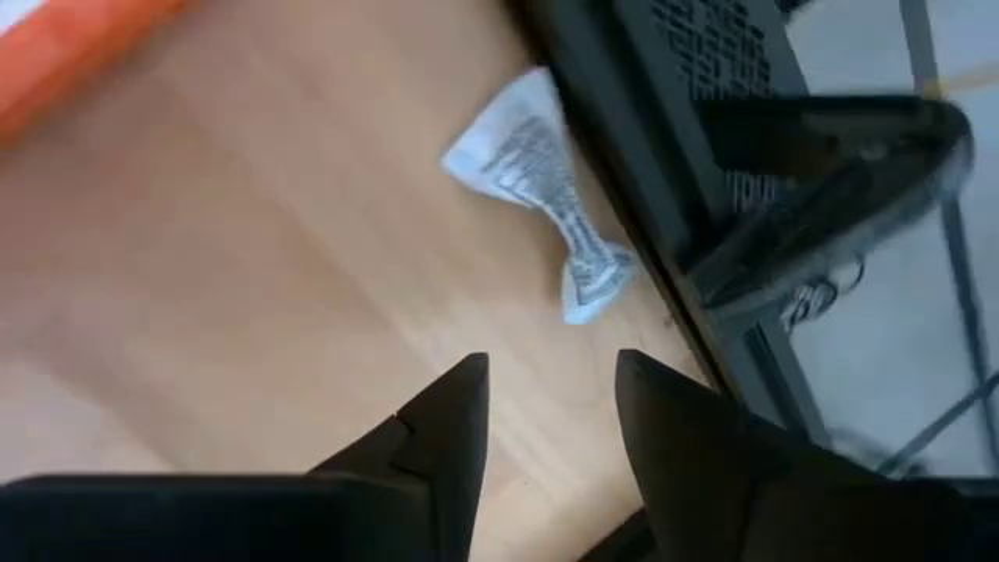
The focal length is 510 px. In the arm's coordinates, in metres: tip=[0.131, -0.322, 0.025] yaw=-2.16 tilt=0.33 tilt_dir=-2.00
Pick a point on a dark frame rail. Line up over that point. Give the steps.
Dark frame rail: pixel (656, 141)
Going straight down, the gripper lands at: (514, 331)
Error right in the picture ≈ 0.025 m
Error up in the picture ≈ 0.047 m
Picture right, in the arm's axes = (cos(yaw), sin(yaw)) = (cos(-2.16), sin(-2.16)) = (-0.556, -0.831)
Picture up, in the arm's axes = (-sin(yaw), cos(yaw)) = (0.831, -0.556)
Move = error right × picture right + error up × picture up = 0.025 × (-0.556, -0.831) + 0.047 × (0.831, -0.556) = (0.025, -0.047) m
New position = tip + move = (0.131, -0.322) + (0.025, -0.047) = (0.156, -0.369) m
Distance to move = √(0.025² + (-0.047)²) = 0.053 m
Lined up to begin with (within 0.02 m)? 0.053 ≥ 0.02, so no
